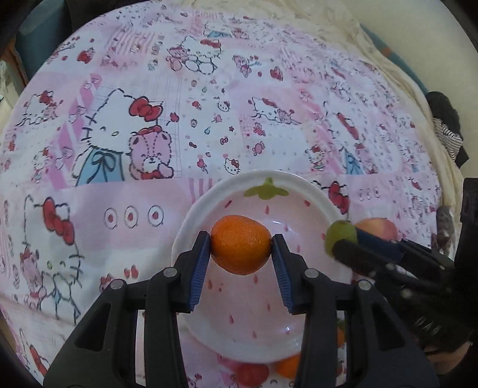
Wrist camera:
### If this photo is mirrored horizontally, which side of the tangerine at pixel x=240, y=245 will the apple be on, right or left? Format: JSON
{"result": "left"}

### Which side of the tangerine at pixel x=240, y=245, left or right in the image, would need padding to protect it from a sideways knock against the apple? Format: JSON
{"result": "right"}

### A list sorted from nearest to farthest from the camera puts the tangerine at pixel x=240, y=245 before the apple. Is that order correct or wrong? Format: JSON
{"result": "correct"}

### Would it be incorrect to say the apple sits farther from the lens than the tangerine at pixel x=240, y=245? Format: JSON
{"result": "no"}

